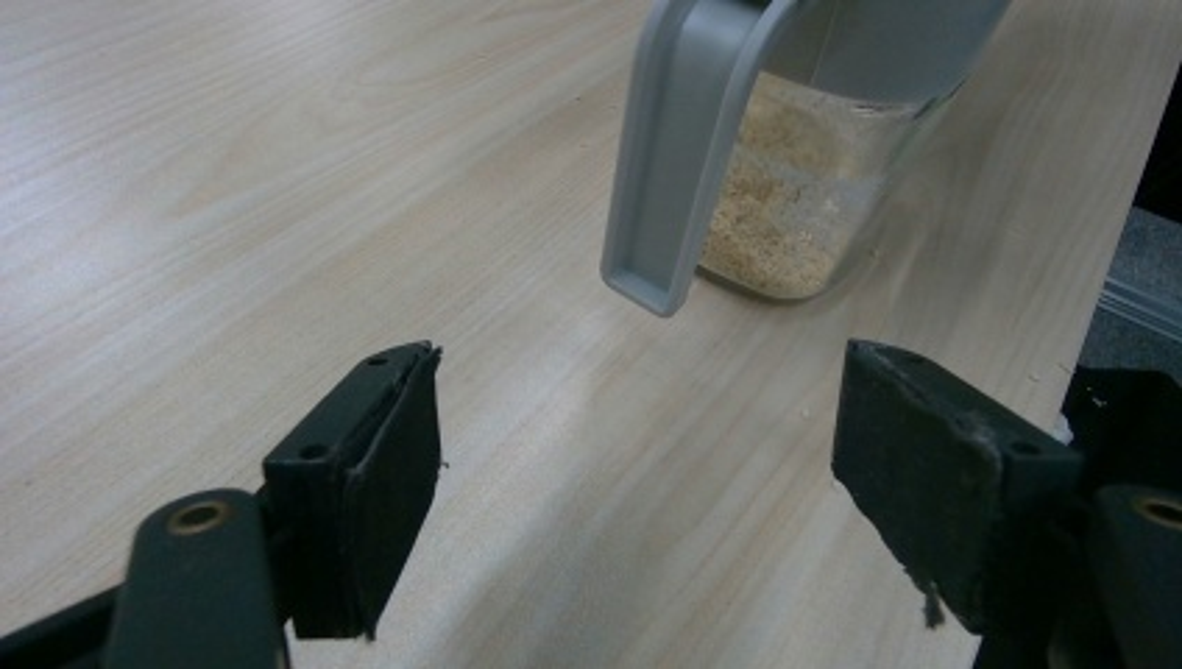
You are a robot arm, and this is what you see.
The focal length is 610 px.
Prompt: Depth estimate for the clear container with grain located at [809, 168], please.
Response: approx. 5.6 inches

